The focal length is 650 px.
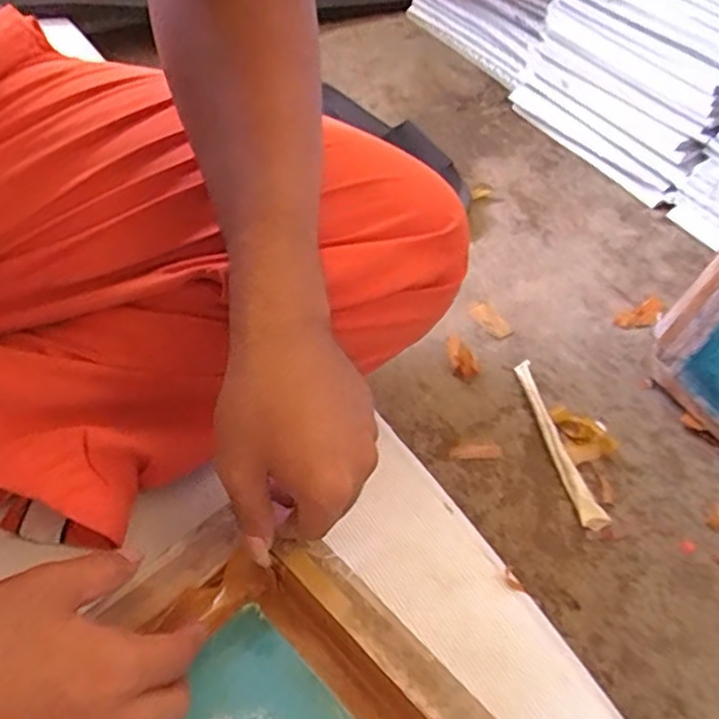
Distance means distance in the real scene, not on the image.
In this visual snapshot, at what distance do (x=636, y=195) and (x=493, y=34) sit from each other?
328 millimetres

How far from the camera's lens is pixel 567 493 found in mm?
558

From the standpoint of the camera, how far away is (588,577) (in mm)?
516

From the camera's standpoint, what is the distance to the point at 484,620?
0.423m

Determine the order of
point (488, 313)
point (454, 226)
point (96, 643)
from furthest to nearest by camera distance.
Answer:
point (488, 313)
point (454, 226)
point (96, 643)

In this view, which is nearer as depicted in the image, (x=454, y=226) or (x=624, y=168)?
(x=454, y=226)

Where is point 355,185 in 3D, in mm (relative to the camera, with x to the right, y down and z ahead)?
(-3, -114, 430)

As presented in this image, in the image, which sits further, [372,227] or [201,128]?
[372,227]

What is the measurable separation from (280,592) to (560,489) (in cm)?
26.9

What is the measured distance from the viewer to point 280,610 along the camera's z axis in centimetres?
41.2

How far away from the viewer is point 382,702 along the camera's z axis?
384mm

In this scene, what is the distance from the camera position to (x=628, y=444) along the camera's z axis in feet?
1.958

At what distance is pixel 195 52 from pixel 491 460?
15.52 inches

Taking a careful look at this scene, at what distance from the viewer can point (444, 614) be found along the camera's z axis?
1.390 ft

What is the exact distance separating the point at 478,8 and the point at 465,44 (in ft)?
0.188

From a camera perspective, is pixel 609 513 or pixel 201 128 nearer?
pixel 201 128

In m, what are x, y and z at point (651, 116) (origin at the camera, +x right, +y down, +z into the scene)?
(0.355, -0.295, 0.794)

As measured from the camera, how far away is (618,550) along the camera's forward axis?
532 mm

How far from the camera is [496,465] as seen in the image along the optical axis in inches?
22.44

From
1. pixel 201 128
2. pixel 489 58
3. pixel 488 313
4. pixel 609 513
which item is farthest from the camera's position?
pixel 489 58

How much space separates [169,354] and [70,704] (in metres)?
0.209

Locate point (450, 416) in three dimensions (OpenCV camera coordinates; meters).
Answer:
(0.084, 0.053, 0.601)

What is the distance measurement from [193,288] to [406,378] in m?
0.265
